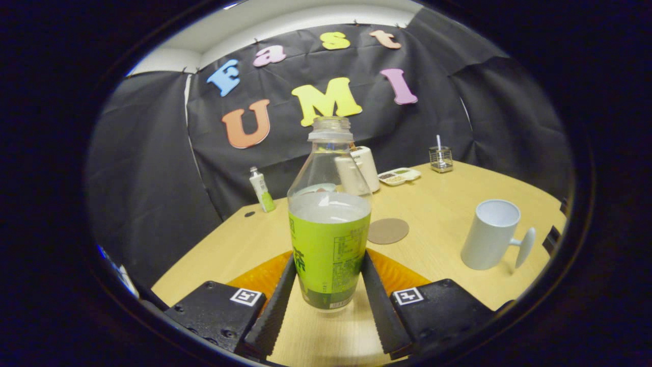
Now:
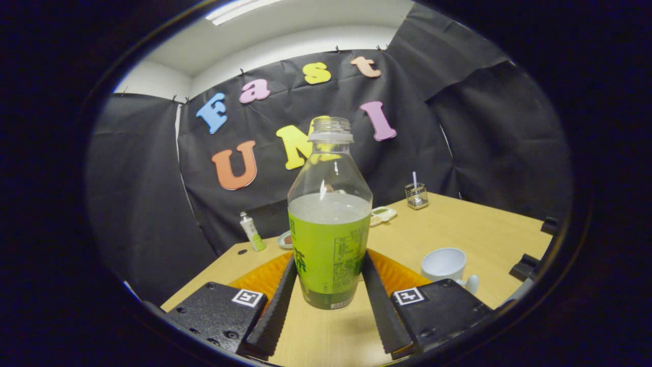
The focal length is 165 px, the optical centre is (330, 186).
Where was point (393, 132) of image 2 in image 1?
[414, 98]
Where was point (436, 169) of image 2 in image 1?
[457, 139]
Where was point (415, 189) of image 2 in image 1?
[440, 152]
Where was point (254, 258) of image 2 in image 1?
[262, 221]
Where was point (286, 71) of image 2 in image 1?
[302, 38]
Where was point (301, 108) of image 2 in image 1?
[318, 70]
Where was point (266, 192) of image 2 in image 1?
[279, 149]
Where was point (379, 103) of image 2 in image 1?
[400, 70]
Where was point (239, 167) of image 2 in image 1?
[251, 125]
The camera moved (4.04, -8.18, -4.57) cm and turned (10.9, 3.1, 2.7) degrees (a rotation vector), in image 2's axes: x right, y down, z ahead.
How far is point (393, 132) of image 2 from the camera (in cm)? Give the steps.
In image 1: (414, 98)
Lens distortion: too large to triangulate
Estimated depth ≈ 88.6 cm
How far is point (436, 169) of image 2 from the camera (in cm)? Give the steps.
In image 1: (457, 139)
Lens distortion: too large to triangulate
Estimated depth ≈ 88.2 cm
